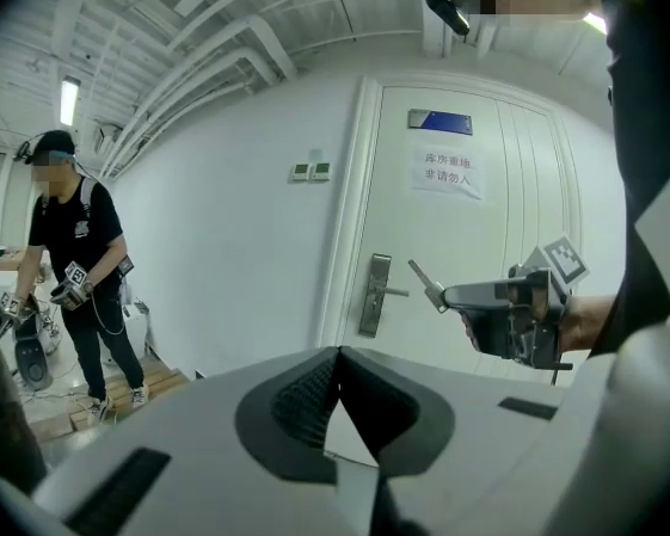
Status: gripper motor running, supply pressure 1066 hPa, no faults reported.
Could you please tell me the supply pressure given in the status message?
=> 1066 hPa
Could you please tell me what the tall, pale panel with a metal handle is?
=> A door
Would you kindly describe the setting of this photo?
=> It is an indoor space with white walls and exposed pipes along the ceiling.
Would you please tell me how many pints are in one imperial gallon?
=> 8 pints
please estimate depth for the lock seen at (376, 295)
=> around 70.0 cm
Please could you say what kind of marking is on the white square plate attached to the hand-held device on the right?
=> A black-and-white square marker pattern
